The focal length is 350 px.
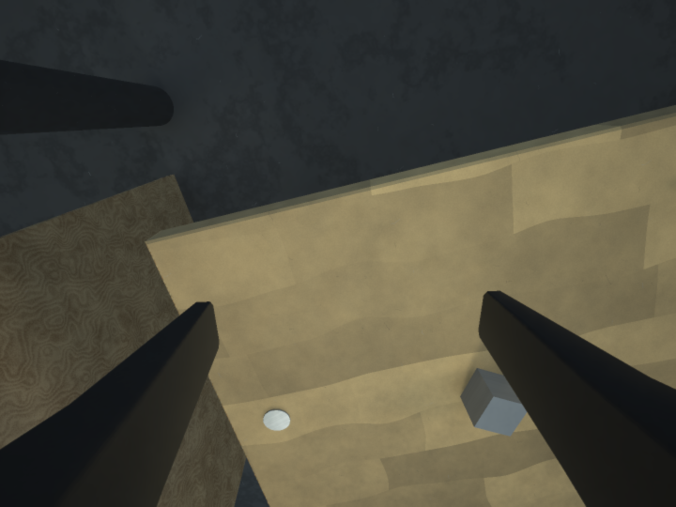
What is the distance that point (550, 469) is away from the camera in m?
0.350

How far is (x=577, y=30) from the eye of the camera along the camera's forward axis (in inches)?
31.95

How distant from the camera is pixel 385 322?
0.931ft

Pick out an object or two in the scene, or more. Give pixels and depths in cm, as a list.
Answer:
- block (492,403): 27.4 cm
- coin (276,419): 31.6 cm

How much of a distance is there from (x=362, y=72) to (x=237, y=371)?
76.9cm

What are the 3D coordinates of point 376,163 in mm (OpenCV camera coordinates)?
(101, -234, 913)

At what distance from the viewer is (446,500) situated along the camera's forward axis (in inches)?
14.33

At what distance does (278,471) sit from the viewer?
0.344 metres

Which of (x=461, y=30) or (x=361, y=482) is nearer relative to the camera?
(x=361, y=482)

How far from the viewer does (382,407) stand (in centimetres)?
31.6

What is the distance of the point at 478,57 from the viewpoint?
828 millimetres

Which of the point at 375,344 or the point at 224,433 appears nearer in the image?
the point at 375,344

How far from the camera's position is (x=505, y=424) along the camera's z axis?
0.925 ft

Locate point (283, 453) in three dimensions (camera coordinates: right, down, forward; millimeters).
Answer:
(-52, 192, 335)

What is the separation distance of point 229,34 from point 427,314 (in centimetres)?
82.1

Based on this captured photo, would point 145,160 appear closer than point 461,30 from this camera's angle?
No

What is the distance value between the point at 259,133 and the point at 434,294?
74.3 cm

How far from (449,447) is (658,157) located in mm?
292
